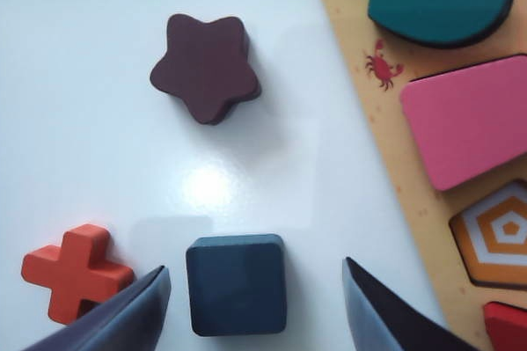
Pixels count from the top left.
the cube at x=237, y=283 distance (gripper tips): 0.7 cm
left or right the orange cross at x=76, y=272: left
